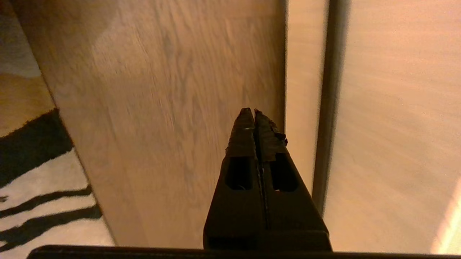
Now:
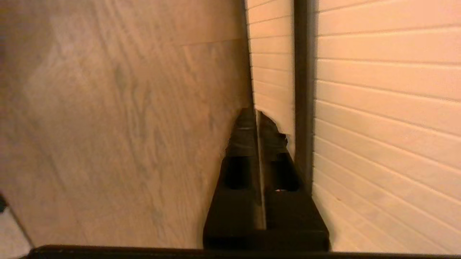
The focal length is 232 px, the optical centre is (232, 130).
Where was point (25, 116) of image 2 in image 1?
[91, 72]
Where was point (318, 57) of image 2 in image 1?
[348, 27]
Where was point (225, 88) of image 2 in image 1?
[260, 62]
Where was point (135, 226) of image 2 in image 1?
[169, 179]
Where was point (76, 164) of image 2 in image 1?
[126, 118]
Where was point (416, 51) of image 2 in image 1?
[431, 16]
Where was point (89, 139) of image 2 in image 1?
[139, 97]
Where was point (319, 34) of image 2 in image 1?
[350, 5]
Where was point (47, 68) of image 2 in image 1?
[110, 33]
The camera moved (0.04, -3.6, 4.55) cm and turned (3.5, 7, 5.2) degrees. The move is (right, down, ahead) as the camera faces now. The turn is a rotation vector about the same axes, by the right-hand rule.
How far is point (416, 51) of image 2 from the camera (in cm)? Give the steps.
Same point in image 1: (431, 16)
Lens distortion: small
Corrected for the turn = (431, 16) rotated by (-3.5, -7, -5.2) degrees = (373, 28)
Parallax in x = 373 - 416 = -43 px
Pixels from centre = 373 - 232 = 141 px
Depth = (focal length * move right - pixels from centre * move ahead) / parallax = (232 * 0.04 - 141 * 4.55) / (-43) = (9.28 - 641.55) / (-43) = -632.27 / (-43) = 14.7 cm
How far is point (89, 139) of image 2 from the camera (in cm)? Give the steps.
Same point in image 1: (139, 97)
Lens distortion: small
Corrected for the turn = (139, 97) rotated by (-3.5, -7, -5.2) degrees = (103, 120)
Parallax in y = 120 - 139 = -19 px
Pixels from centre = 120 - 130 = -10 px
Depth = (focal length * move down - pixels from centre * move ahead) / parallax = (232 * (-3.6) - (-10) * 4.55) / (-19) = (-835.2 - (-45.5)) / (-19) = -789.7 / (-19) = 41.6 cm
